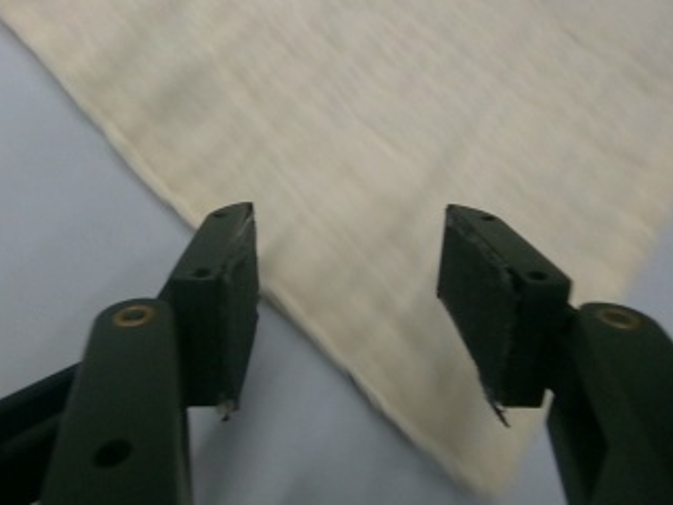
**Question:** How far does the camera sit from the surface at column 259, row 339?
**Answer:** ~12 centimetres

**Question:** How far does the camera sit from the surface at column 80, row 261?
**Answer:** ~12 centimetres

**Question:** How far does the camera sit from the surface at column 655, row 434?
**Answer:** ~5 centimetres

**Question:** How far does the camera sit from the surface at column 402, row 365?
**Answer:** ~12 centimetres

